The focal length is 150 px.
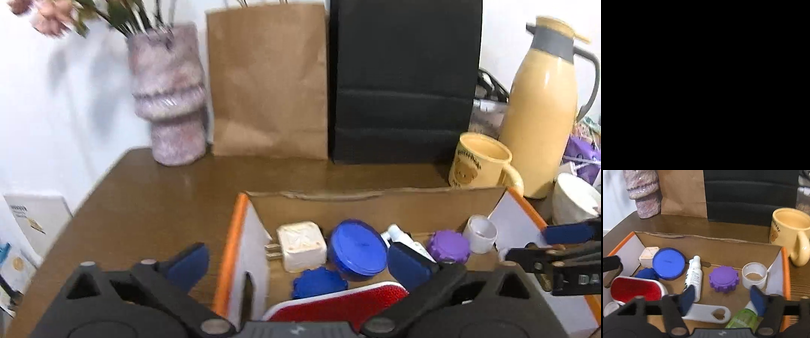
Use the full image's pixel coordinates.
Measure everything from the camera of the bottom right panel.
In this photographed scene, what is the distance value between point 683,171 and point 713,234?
0.765ft

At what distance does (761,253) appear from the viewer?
0.237 metres

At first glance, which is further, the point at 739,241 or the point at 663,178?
the point at 663,178

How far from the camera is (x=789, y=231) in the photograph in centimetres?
24.8

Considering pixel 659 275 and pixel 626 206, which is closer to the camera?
pixel 659 275

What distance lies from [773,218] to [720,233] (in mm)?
158

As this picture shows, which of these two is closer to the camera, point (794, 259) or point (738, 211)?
point (794, 259)

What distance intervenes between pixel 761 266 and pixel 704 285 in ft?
0.352

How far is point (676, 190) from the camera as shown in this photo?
466 mm

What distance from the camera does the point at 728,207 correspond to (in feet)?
1.317

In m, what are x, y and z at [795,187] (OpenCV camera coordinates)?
(0.217, -0.166, 0.290)

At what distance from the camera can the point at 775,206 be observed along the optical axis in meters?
0.346

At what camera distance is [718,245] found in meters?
0.261

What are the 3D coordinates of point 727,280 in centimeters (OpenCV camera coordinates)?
(3.6, 4.5, 24.7)

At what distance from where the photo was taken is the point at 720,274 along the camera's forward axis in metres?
0.259

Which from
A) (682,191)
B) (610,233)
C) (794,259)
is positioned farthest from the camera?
(610,233)

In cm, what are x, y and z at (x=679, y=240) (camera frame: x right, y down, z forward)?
(-5.3, -2.6, 29.1)

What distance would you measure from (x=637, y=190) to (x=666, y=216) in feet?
0.496

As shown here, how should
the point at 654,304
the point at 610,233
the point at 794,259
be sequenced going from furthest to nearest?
the point at 610,233 → the point at 794,259 → the point at 654,304

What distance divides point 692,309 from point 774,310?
0.159 metres

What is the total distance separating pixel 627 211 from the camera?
0.727 m

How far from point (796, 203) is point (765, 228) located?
0.373 ft

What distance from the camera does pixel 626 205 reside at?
69.8 cm
